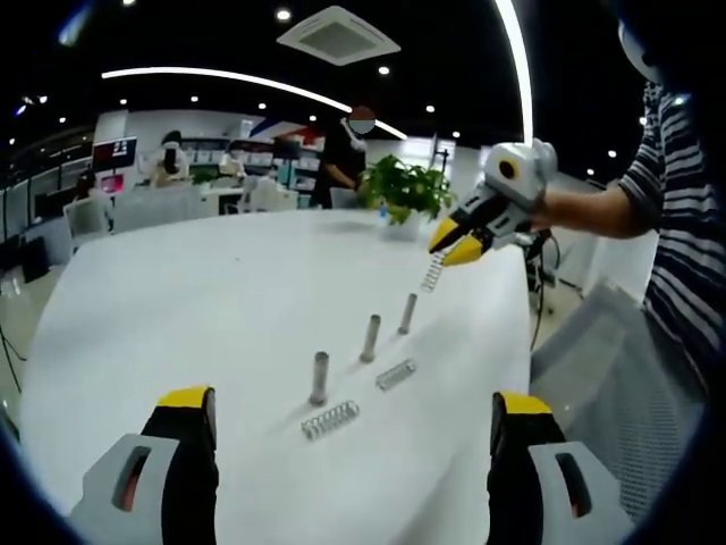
Query: Verify: point [165, 236] has smaller depth from the camera than point [213, 437]. (yes/no)
Result: No
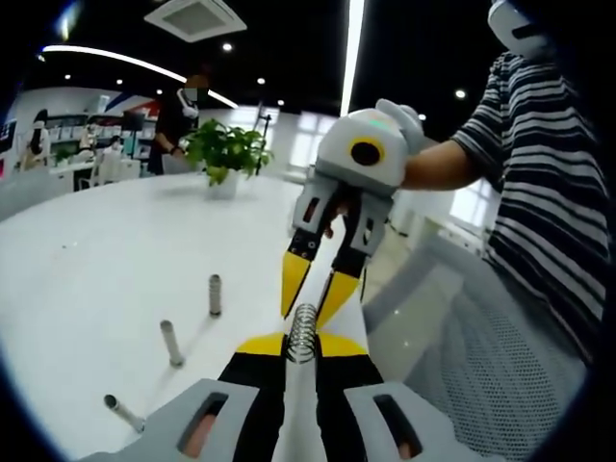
Query: Verify: point [273, 212] has smaller depth from the camera than point [354, 271]. (yes/no)
Result: No
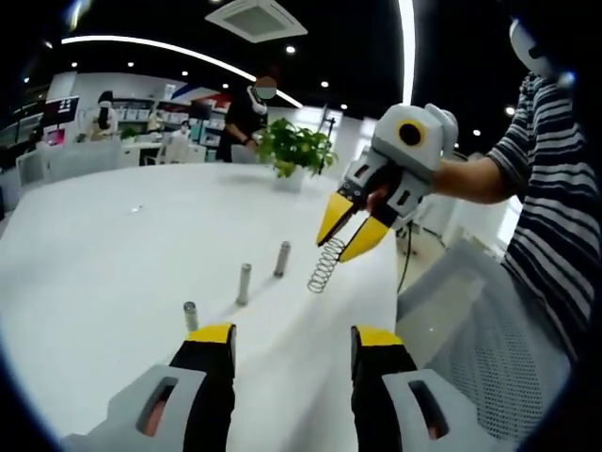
Query: Verify: point [381, 222] has smaller depth from the camera than point [313, 113]. (yes/no)
Result: Yes
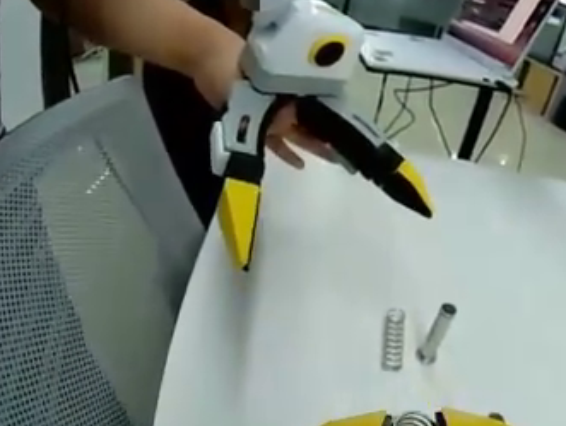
Query: Verify: point [296, 38] has smaller depth from the camera than point [496, 293]. (yes/no)
Result: Yes
